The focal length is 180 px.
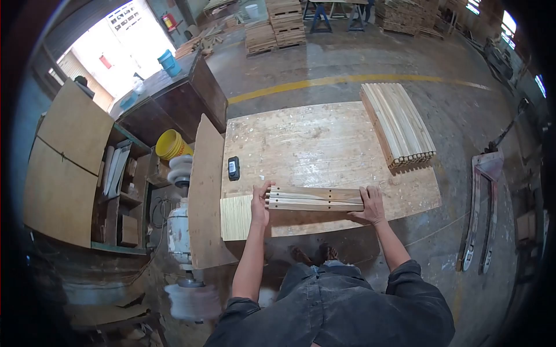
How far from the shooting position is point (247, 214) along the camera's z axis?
69.2cm

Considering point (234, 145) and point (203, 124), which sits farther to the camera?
point (234, 145)

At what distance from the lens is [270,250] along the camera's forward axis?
135.5cm

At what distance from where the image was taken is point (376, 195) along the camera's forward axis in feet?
1.893

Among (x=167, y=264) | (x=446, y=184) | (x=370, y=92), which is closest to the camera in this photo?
(x=370, y=92)

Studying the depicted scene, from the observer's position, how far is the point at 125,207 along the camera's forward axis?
3.930ft

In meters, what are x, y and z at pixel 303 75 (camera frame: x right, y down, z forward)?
(0.269, -1.230, 2.109)

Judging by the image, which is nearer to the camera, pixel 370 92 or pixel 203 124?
pixel 203 124

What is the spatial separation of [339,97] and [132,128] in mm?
2299

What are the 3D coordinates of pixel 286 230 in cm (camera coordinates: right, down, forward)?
(1.3, 23.0, 64.1)

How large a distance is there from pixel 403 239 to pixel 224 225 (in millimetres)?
1539

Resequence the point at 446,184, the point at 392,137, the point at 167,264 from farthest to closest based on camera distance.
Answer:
the point at 167,264 → the point at 446,184 → the point at 392,137

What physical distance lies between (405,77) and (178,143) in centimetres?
300.5

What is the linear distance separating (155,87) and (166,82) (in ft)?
0.539

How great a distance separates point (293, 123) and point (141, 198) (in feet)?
6.050

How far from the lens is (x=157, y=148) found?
1.480 metres

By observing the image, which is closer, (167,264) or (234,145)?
(234,145)

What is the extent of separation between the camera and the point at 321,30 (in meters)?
2.464

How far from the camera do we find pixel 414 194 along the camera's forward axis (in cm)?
60.0

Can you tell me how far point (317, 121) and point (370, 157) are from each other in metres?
0.295

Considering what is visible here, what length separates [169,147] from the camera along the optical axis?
1467 mm

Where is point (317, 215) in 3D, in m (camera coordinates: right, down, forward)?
(0.127, 0.173, 0.642)

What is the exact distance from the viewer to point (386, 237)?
0.447 meters
